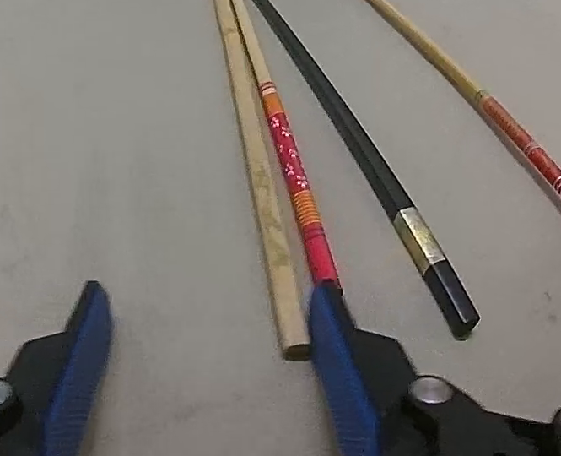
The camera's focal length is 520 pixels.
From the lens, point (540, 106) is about 20.7 centimeters away.
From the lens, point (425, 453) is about 7.5 centimeters away.
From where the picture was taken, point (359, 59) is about 21.1 centimeters away.
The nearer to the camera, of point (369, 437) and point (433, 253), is point (369, 437).
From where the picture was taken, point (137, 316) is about 12.7 centimeters away.
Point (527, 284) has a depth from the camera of 14.7 centimeters.
